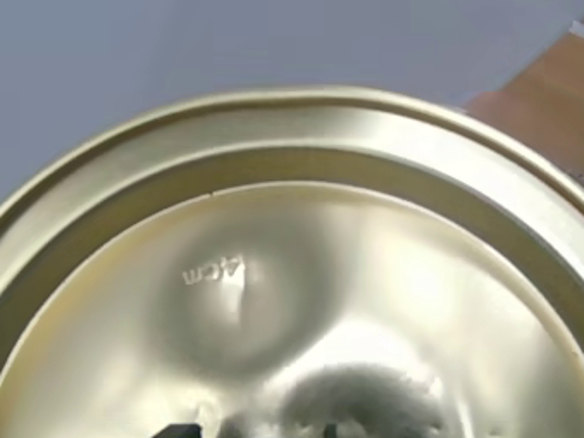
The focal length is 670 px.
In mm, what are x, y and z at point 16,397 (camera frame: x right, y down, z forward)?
(-61, 40, 148)

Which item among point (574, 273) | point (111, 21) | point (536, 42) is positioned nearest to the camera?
point (574, 273)

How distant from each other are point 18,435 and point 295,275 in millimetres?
70

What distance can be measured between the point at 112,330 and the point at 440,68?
15.61 inches

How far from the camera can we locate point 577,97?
20.28 inches

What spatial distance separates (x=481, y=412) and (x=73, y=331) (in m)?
0.090

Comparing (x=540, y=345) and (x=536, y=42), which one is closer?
(x=540, y=345)

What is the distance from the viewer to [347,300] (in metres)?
0.144

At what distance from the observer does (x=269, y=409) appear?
140mm

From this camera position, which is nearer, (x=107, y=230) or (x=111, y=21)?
(x=107, y=230)

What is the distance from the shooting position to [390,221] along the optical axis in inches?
5.77

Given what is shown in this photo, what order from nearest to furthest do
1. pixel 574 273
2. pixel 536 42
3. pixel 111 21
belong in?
pixel 574 273 < pixel 111 21 < pixel 536 42

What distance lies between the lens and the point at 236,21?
1.218ft

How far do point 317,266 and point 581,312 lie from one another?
2.19 inches

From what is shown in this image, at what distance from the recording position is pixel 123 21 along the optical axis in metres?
0.335

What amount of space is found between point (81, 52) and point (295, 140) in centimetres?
22.0

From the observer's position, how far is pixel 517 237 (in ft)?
0.446

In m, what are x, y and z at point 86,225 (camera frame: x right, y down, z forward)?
(-0.045, 0.002, 0.150)

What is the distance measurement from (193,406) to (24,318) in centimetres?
4.3

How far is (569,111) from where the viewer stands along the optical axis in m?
0.509

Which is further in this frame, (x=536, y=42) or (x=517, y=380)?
(x=536, y=42)

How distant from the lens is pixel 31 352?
5.92 inches

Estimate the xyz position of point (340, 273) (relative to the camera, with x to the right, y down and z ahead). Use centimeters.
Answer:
(1.1, 1.2, 14.5)
